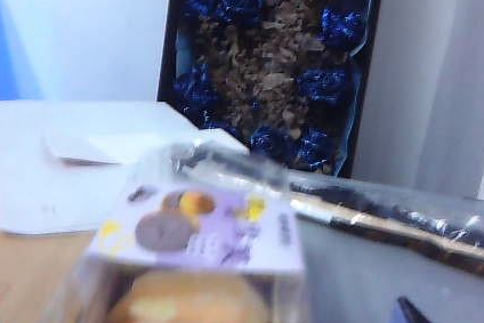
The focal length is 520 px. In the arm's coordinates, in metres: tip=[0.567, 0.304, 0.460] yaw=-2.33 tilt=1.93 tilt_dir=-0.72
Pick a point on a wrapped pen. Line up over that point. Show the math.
Wrapped pen: pixel (405, 233)
Going straight down, the gripper lands: below the image
Error right in the image ≈ 0.105 m
Error up in the image ≈ 0.187 m
Image right, in the arm's axes = (cos(yaw), sin(yaw)) = (cos(-2.33), sin(-2.33)) = (-0.688, -0.725)
Image up, in the arm's axes = (-sin(yaw), cos(yaw)) = (0.725, -0.688)
Move = error right × image right + error up × image up = 0.105 × (-0.688, -0.725) + 0.187 × (0.725, -0.688) = (0.063, -0.205) m
Goal = tip + move = (0.567, 0.304) + (0.063, -0.205) = (0.630, 0.099) m
Distance to move = √(0.063² + (-0.205)²) = 0.214 m
Lined up to begin with (within 0.02 m)? 0.214 ≥ 0.02, so no
